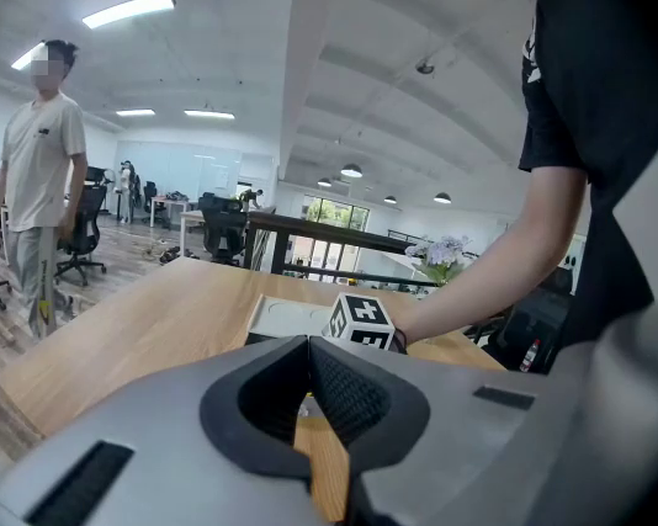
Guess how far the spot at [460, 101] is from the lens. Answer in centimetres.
I'd estimate 224.2 cm.
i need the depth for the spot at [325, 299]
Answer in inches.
I'd say 28.2 in.
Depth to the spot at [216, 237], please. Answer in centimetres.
The camera is 191.3 cm from the spot at [216, 237].
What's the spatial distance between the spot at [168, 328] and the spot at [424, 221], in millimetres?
Around 7174 mm, point to point.
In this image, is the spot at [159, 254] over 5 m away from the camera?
No.
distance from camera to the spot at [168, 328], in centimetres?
I'd say 33.4 cm.
